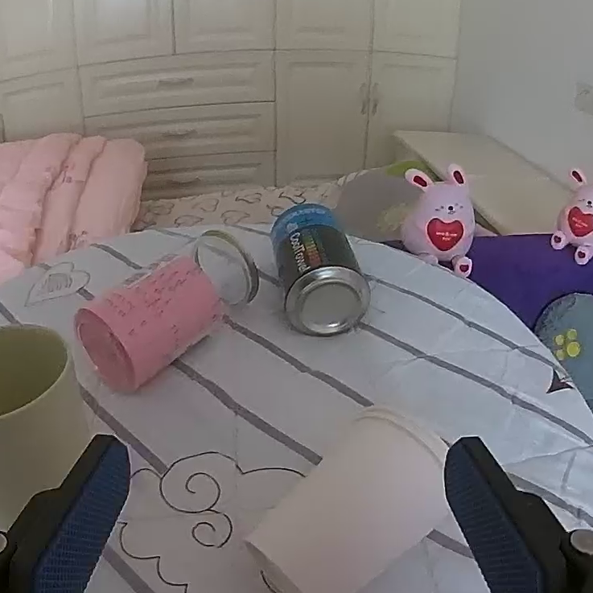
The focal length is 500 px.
**What's the minimum gripper opening that fits around the pink tumbler in centimetres?**
It measures about 6.3 cm.

**What depth does the camera see the white paper cup at column 372, row 499 at in centimetres?**
The depth is 20.9 cm.

**How far does the pink tumbler extend at its longest in centimetres?**
Roughly 14.3 cm at its longest.

**Give me the depth of the pink tumbler. Measure in centimetres.**
Somewhere near 32.3 cm.

